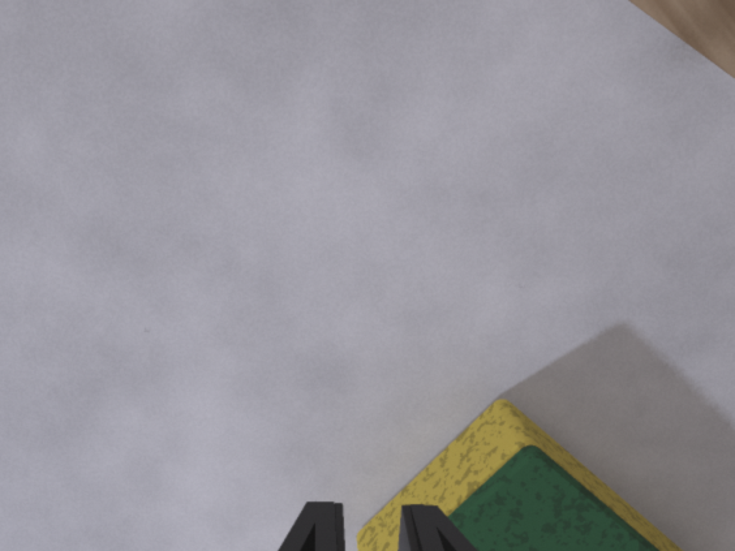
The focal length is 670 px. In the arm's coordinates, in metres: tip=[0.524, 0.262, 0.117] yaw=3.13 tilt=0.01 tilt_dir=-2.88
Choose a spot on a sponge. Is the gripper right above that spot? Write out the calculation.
Sponge: at (542, 534)
Going straight down, the gripper lands at: (344, 325)
Offset right in the picture ≈ 0.054 m
Offset up in the picture ≈ -0.045 m
Picture right, in the arm's axes = (cos(yaw), sin(yaw)) = (cos(3.13), sin(3.13)) = (-1.000, 0.012)
Picture up, in the arm's axes = (-sin(yaw), cos(yaw)) = (-0.012, -1.000)
Move = offset right · picture right + offset up · picture up = 0.054 · (-1.000, 0.012) + (-0.045) · (-0.012, -1.000) = (-0.053, 0.046) m
Target = tip + move = (0.524, 0.262) + (-0.053, 0.046) = (0.471, 0.308) m
Length of the move = √((-0.053)² + 0.046²) = 0.070 m
Lined up (within 0.02 m)? 0.070 ≥ 0.02, so no
